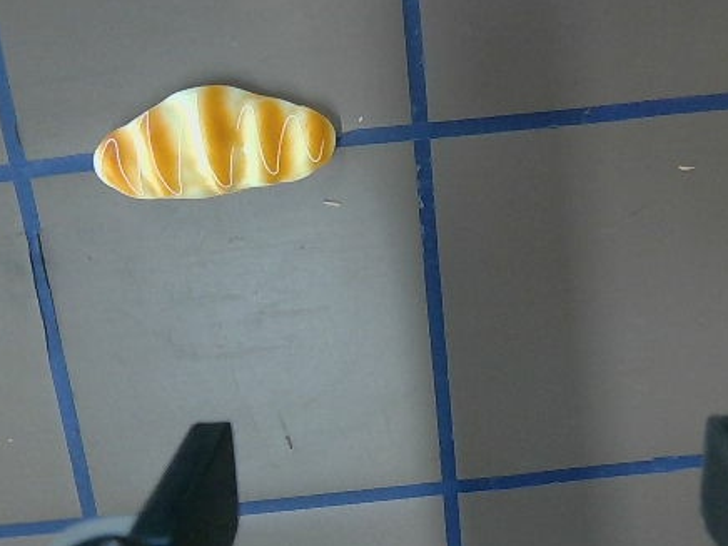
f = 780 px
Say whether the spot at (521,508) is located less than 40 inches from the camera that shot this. Yes
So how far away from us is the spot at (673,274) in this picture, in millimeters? 483 millimeters
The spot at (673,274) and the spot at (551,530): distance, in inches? 7.7 inches
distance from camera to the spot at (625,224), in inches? 18.7 inches
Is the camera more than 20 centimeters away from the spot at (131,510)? Yes
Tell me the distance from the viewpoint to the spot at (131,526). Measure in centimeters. 11.4 centimeters
